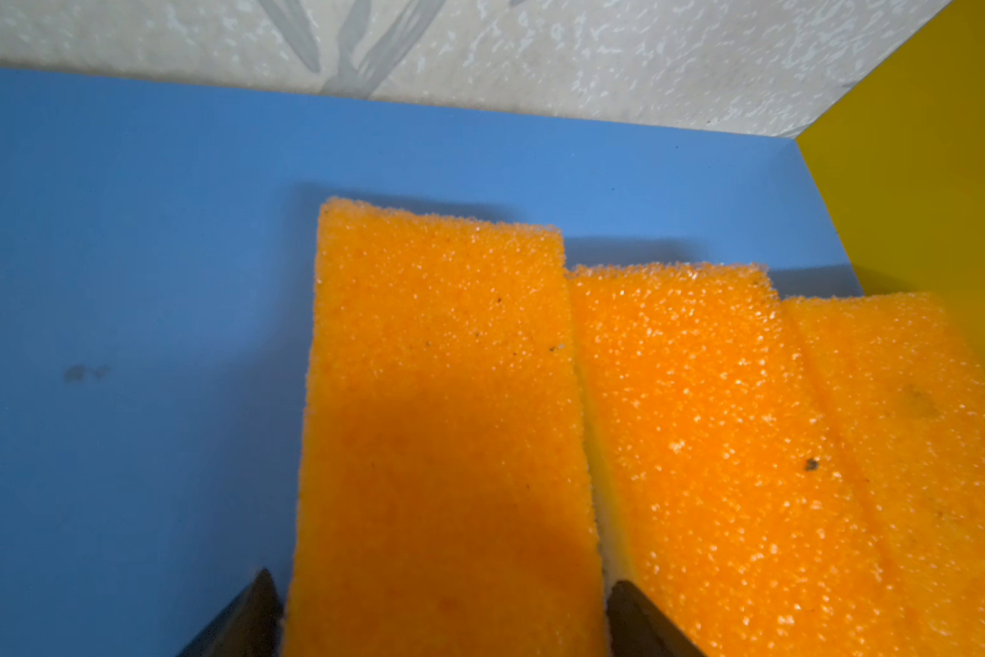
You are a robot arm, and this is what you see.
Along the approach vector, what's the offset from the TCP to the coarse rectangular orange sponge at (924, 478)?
About 3.3 cm along the axis.

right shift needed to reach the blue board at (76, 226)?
No.

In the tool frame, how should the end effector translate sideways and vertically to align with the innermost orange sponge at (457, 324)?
You'd move 0.6 cm to the right and 4.7 cm up.

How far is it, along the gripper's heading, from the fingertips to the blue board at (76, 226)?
Something like 6.2 cm.

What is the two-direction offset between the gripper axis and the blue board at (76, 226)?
To center the blue board at (76, 226) on the tool axis, the gripper moves 9.9 cm to the left and 6.6 cm up.

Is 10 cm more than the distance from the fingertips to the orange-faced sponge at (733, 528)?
Yes.

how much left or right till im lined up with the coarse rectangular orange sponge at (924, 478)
It's 14.0 cm to the right.

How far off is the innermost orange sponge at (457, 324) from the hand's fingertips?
The gap is 6.3 cm.

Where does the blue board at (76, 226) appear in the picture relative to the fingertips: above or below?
In the picture, the blue board at (76, 226) is above the fingertips.

